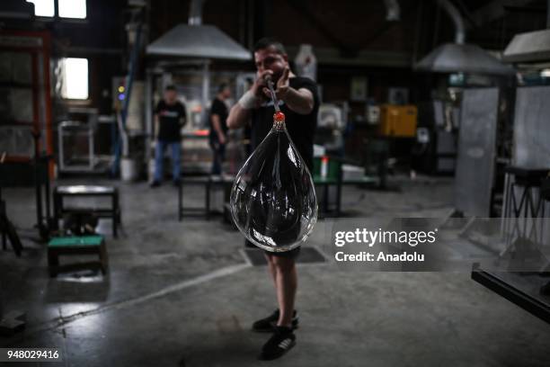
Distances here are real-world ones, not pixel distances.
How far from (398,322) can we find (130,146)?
672 centimetres

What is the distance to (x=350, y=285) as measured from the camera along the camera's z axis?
353cm

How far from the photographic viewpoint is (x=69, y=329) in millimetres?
2711

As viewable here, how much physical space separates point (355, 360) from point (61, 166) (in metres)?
7.06

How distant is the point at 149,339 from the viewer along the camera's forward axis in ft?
8.60

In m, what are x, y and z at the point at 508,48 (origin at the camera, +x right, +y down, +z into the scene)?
(2.26, -1.31, 4.81)

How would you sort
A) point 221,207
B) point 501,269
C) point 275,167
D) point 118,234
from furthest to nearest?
point 221,207 → point 118,234 → point 501,269 → point 275,167

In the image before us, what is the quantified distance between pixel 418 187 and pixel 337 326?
5938 millimetres

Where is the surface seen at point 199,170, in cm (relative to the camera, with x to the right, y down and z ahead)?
(-131, -23, 869)

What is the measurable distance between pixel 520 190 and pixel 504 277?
2543mm

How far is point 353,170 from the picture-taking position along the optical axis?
597cm

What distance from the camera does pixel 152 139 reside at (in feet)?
27.2

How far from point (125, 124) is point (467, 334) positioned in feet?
21.8

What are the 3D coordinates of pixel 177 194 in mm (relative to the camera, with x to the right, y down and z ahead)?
(-1373, 158, 7000)

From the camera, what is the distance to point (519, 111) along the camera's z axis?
3998mm

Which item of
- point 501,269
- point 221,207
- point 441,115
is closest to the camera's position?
point 501,269

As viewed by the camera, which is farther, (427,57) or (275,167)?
(427,57)

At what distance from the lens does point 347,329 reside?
2.79m

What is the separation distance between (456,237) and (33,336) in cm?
373

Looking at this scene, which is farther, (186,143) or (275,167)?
(186,143)

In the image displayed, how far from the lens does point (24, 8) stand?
2426mm

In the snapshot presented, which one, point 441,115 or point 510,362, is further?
point 441,115

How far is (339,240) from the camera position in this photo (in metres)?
1.83
